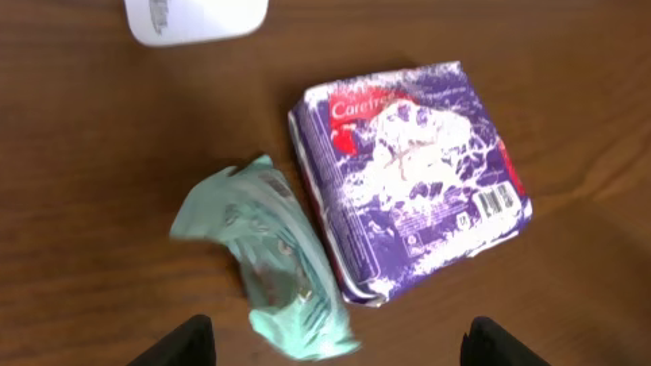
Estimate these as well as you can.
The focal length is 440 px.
Which object has less sideways clearance from the picture's left border, the teal packet located at [242, 212] or the purple packet located at [422, 200]?
(A) the purple packet (B) the teal packet
Answer: B
If this photo were flipped vertically, would the teal packet located at [242, 212] appear on the left or right side of the gripper?
(A) left (B) right
Answer: A
